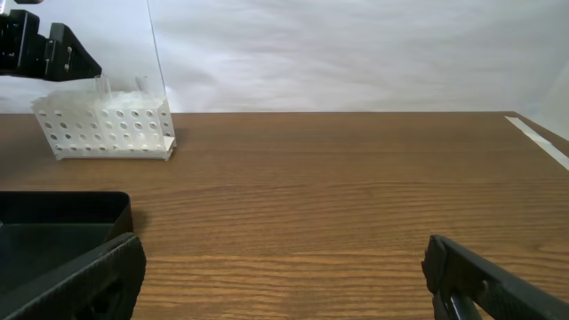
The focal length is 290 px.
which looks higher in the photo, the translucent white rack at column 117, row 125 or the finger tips the translucent white rack at column 117, row 125
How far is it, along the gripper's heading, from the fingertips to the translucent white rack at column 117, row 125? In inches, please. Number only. 11.8
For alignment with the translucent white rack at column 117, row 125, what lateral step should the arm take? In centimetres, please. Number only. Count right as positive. -26.5
